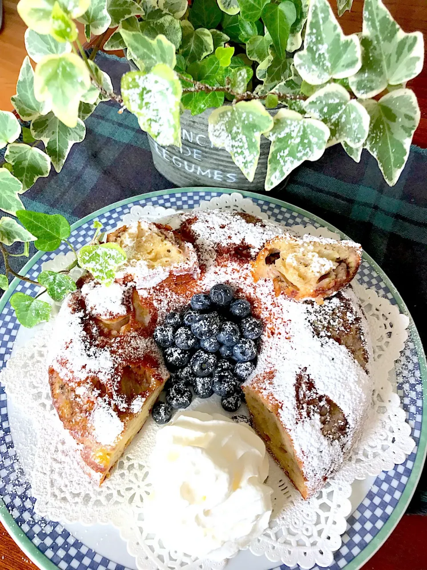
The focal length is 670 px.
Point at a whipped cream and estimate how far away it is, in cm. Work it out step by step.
Pixel: (207, 486)
Edges: (207, 413), (210, 559)
Size in pixels = √((210 - 207)² + (559 - 413)²) = 146 px
Physical size ≈ 8.8 cm
Distance = focal length × physical size / size in pixels = 670 × 8.8 / 146 = 40.4 cm
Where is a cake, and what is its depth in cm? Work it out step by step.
Pixel: (288, 344)
Edges: (58, 331), (368, 346)
Size in pixels = √((368 - 58)² + (346 - 331)²) = 310 px
Physical size ≈ 20.3 cm
Distance = focal length × physical size / size in pixels = 670 × 20.3 / 310 = 43.9 cm
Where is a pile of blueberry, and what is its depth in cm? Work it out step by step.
Pixel: (207, 350)
Edges: (165, 422), (232, 290)
Size in pixels = √((232 - 165)² + (422 - 290)²) = 148 px
Physical size ≈ 9.9 cm
Distance = focal length × physical size / size in pixels = 670 × 9.9 / 148 = 44.8 cm
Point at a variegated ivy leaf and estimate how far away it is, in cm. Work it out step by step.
Pixel: (392, 131)
Edges: (386, 182), (398, 89)
Size in pixels = √((398 - 386)² + (182 - 89)²) = 94 px
Physical size ≈ 4.7 cm
Distance = focal length × physical size / size in pixels = 670 × 4.7 / 94 = 33.5 cm
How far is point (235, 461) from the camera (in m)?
0.41
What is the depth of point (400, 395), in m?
0.46
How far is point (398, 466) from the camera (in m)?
0.44
